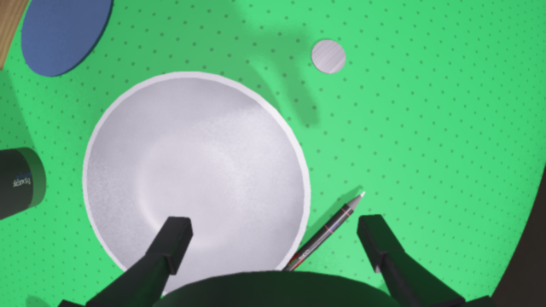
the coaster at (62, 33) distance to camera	14 centimeters.
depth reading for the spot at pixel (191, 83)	13 centimeters.
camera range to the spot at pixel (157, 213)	15 centimeters.
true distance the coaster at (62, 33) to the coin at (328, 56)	18 centimeters.
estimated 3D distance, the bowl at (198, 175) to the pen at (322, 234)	8 centimeters.
